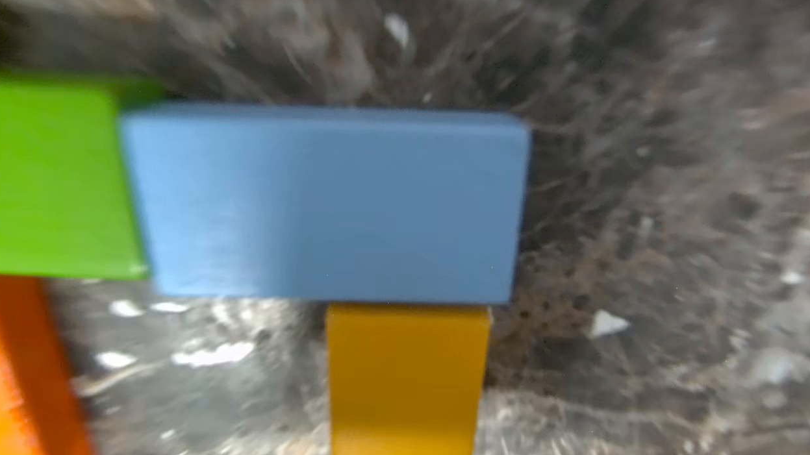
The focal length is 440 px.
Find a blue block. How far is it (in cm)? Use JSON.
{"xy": [315, 204], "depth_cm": 6.9}
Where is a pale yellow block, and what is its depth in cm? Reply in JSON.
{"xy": [406, 352], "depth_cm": 8.0}
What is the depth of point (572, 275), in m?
0.091
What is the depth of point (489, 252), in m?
0.073
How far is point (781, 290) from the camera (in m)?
0.093
